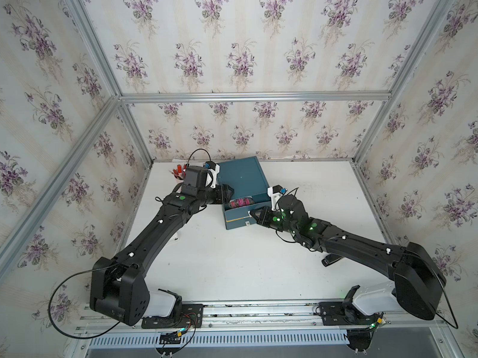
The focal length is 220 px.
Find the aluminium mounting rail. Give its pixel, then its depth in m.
(340, 315), 0.742 m
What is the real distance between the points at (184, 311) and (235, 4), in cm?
106.4
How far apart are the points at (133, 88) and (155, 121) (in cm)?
17.3
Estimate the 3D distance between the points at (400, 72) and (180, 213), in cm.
101.4
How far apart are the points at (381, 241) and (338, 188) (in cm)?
30.2
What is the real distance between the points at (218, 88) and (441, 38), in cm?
82.7
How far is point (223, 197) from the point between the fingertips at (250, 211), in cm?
13.2
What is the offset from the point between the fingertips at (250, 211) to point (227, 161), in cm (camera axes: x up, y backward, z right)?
19.4, -11.0, -9.3
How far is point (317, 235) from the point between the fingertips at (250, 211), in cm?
27.9
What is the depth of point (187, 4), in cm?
74.0
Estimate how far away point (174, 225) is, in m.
0.534
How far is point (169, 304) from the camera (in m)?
0.620
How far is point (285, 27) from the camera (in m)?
0.797
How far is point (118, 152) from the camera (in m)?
0.990
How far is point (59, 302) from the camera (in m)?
0.670
